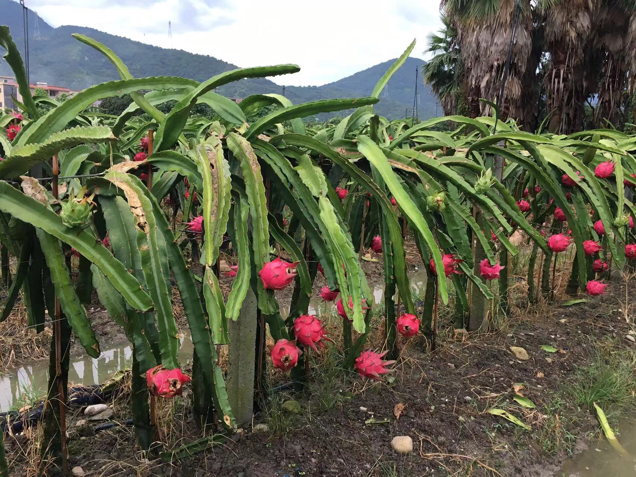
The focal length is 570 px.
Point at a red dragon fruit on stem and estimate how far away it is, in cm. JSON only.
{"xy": [166, 381], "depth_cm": 147.1}
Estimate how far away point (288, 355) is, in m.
1.56
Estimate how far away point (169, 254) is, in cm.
153.5
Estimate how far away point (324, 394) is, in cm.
185.9
